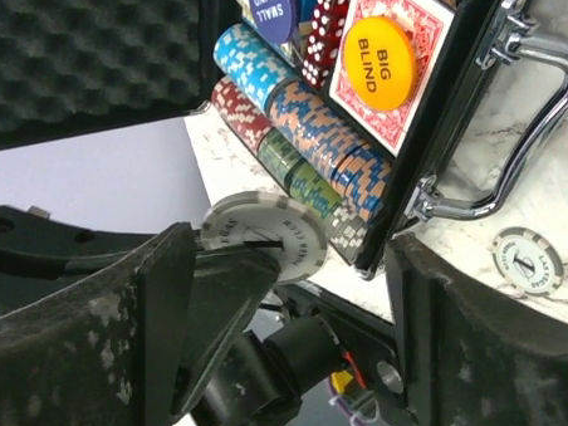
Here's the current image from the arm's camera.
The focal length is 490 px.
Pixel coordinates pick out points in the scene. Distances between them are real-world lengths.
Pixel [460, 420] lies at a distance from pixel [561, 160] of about 0.179 m.
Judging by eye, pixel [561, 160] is 0.221 m from the camera.
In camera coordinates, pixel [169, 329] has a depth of 0.127 m.
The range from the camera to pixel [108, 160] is 0.626 m.
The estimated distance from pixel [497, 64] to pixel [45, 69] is 0.306 m.
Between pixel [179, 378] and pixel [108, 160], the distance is 0.500 m.
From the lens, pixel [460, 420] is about 0.084 m away.
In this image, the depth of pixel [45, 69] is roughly 0.358 m.
